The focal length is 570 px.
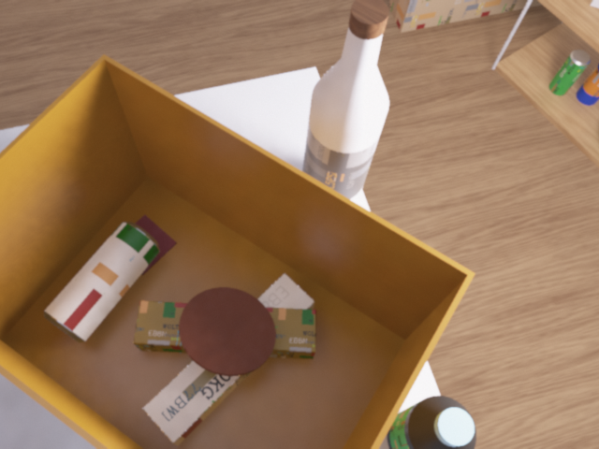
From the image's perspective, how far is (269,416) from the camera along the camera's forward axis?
0.60m

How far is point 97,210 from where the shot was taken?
0.65m

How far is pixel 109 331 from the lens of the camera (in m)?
0.63

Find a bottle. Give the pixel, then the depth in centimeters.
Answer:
(349, 106), 52.2 centimeters

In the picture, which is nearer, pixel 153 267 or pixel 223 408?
pixel 223 408

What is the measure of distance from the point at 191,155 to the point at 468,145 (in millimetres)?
1126

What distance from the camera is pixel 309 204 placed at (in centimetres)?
51.2

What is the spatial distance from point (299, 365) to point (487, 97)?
123.1cm

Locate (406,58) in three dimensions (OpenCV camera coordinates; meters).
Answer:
(0.311, -0.482, 1.659)

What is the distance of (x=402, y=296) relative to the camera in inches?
21.85

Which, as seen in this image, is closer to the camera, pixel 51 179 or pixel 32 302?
pixel 51 179

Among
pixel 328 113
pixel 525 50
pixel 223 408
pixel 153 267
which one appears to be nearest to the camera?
pixel 328 113

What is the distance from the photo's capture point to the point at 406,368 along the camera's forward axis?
472mm

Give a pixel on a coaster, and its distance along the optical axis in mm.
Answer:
[226,331], 577 mm

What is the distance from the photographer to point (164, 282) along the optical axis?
658 millimetres

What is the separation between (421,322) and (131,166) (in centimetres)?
37.2

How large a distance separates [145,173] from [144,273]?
129mm

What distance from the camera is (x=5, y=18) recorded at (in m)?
1.64

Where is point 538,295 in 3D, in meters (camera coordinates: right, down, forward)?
(0.571, 0.169, 1.374)

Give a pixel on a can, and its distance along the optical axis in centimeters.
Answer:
(102, 282), 59.8 centimeters
